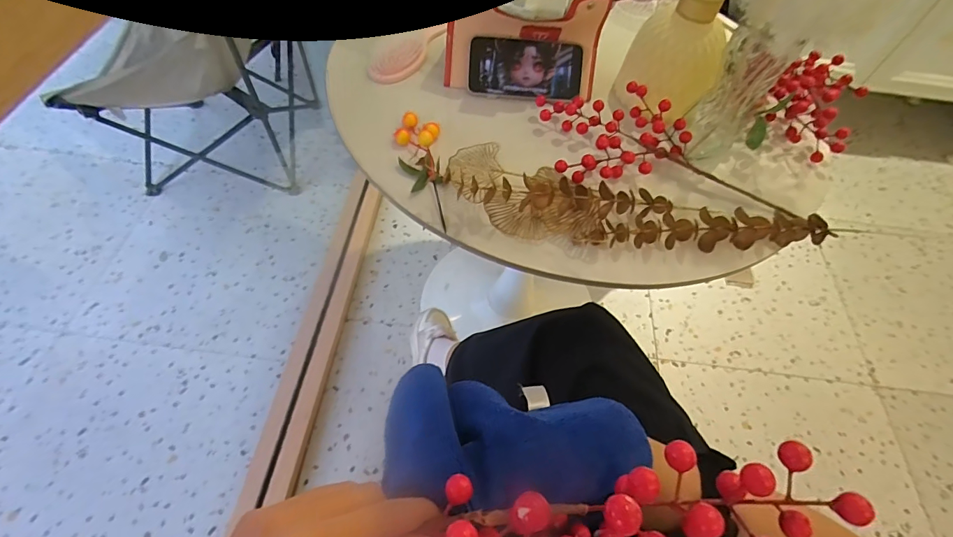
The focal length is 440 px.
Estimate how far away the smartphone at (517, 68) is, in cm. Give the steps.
Opposite edges: (468, 63), (582, 72)
Actual size across the view ≈ 15.0 cm
Size in pixels = √((582 − 468)² + (72 − 63)²) = 114 px
Depth = focal length × actual size / size in pixels = 440 × 15.0 / 114 = 57.9 cm
